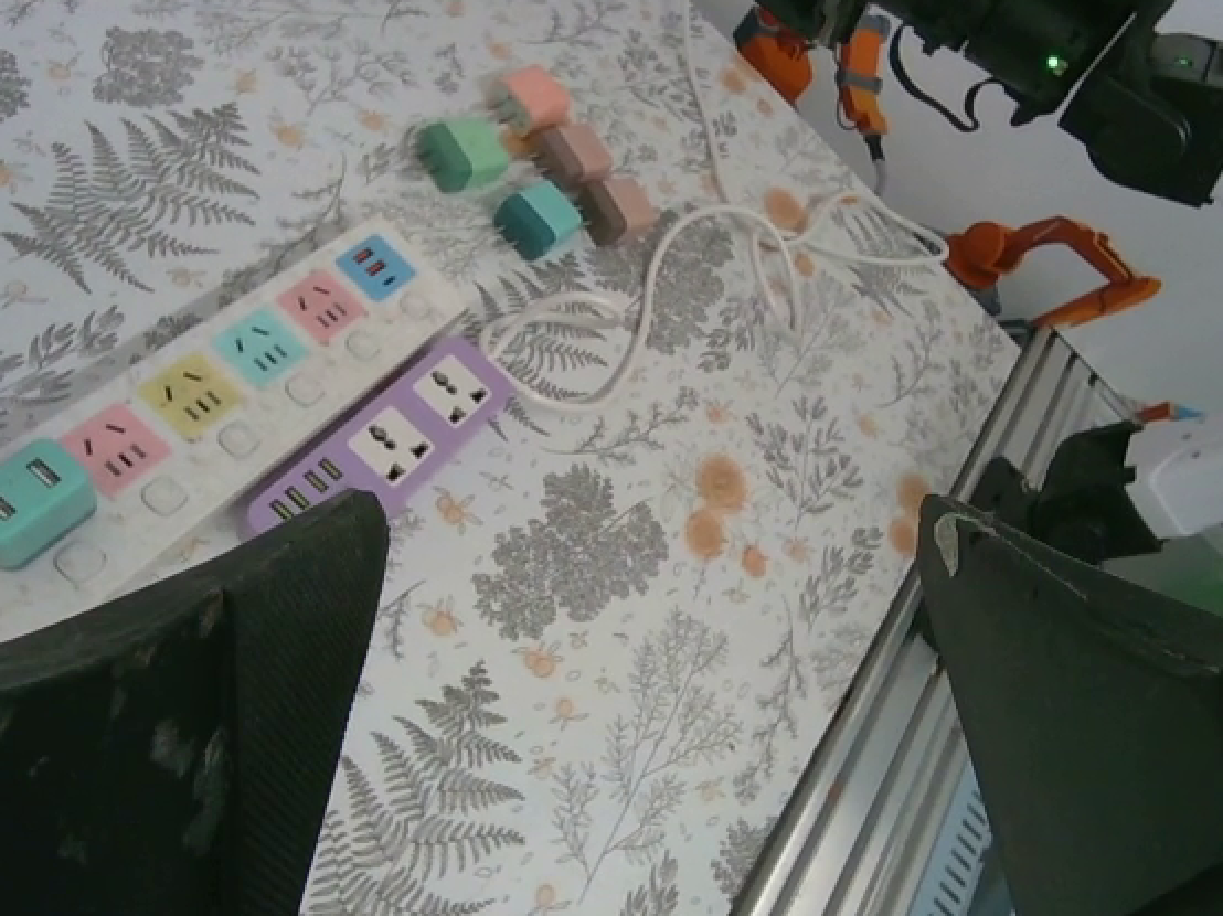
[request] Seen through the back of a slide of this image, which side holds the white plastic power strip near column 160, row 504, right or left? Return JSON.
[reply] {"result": "right"}
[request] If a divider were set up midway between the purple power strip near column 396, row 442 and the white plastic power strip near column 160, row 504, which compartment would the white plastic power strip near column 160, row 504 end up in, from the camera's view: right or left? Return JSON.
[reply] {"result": "left"}
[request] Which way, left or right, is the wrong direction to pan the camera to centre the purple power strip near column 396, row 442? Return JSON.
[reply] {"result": "right"}
